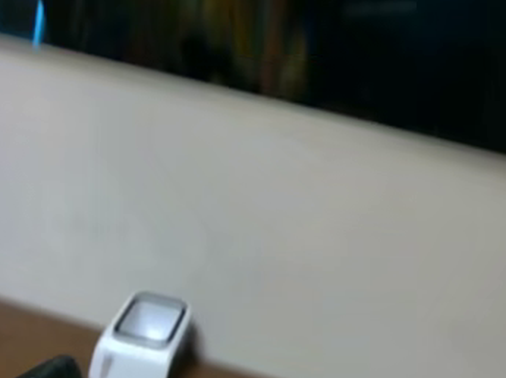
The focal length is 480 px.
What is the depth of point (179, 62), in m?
0.659
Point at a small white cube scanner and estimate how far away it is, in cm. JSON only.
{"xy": [141, 342], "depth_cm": 57.0}
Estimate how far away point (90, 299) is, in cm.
69.7
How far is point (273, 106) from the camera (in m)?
0.631
